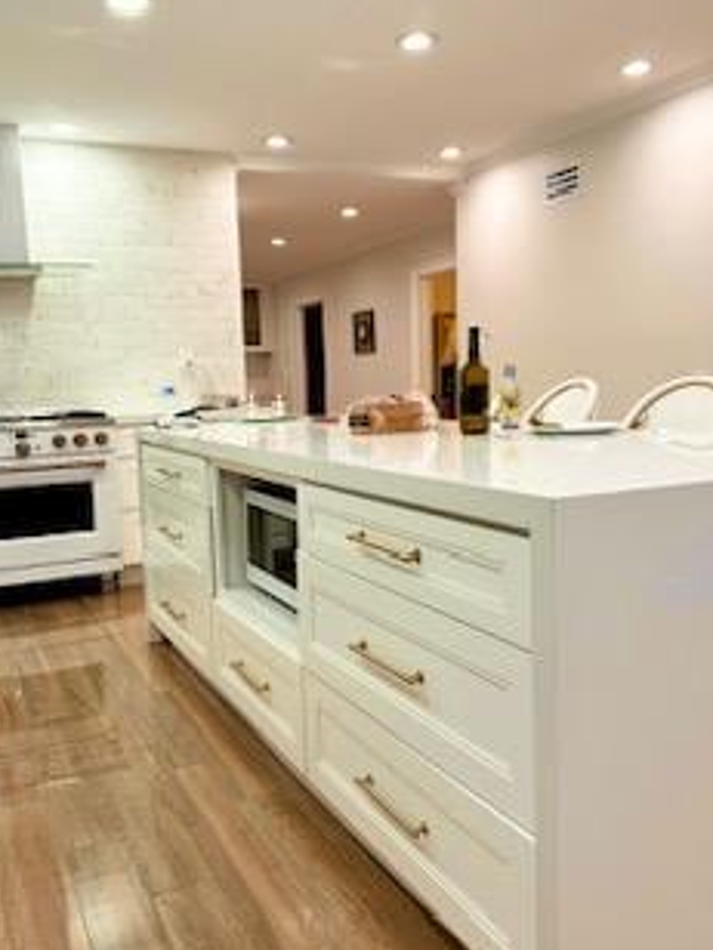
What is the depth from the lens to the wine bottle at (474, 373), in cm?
197.0
